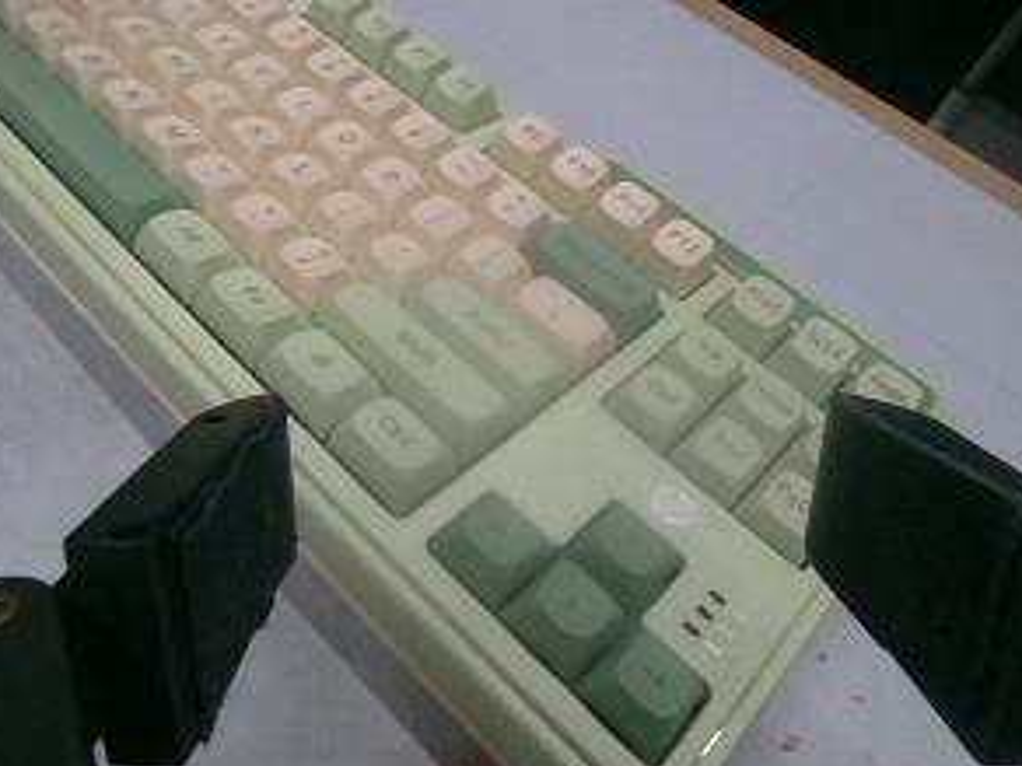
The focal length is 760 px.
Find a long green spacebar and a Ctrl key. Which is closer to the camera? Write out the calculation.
Long green spacebar: at (99, 166), depth ≈ 18.3 cm
Ctrl key: at (386, 445), depth ≈ 15.1 cm
Compare the depths: 15.1 < 18.3
Answer: Ctrl key
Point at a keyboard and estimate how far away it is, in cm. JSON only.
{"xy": [330, 236], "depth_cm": 19.0}
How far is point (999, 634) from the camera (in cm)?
7.1
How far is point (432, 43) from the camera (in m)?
0.240
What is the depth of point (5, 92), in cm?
19.3
